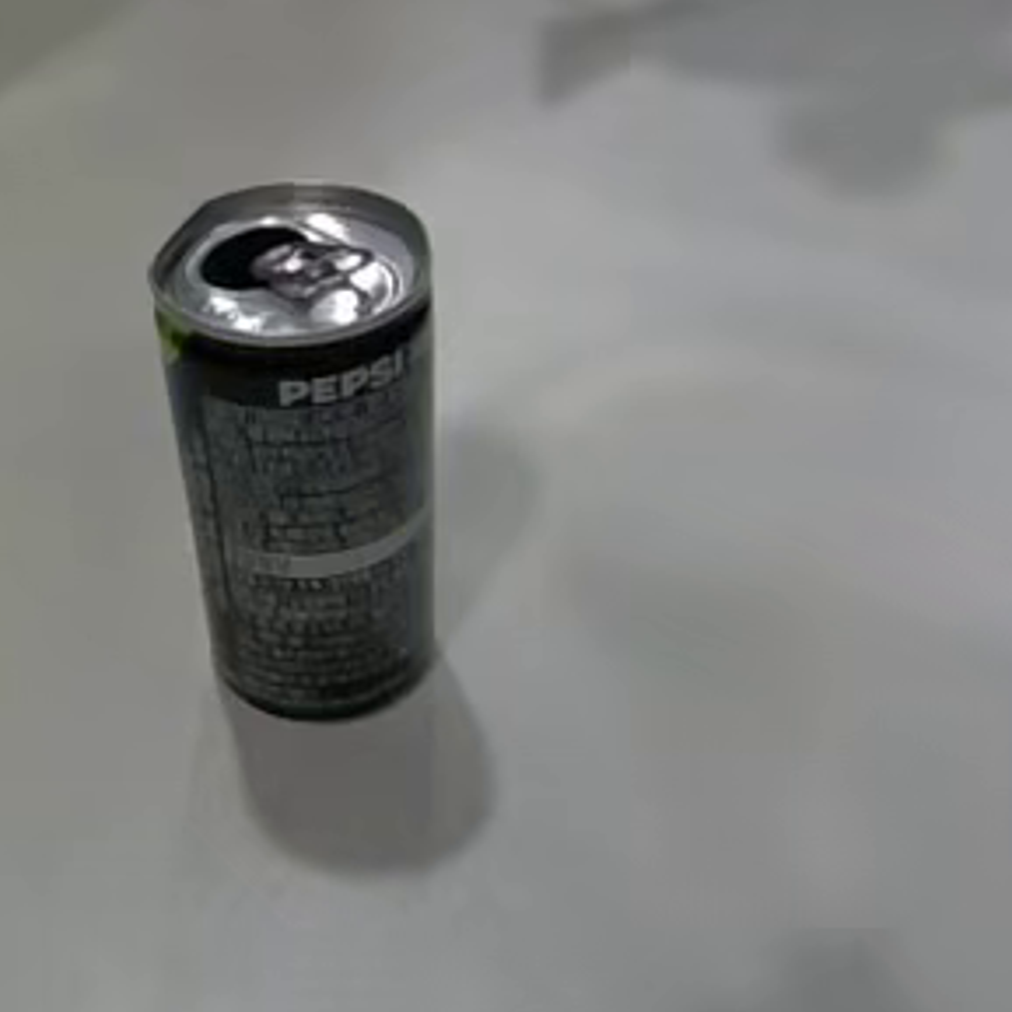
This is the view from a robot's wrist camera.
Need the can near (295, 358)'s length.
around 11.1 cm
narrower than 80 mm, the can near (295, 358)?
yes
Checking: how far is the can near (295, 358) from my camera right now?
around 23.8 cm
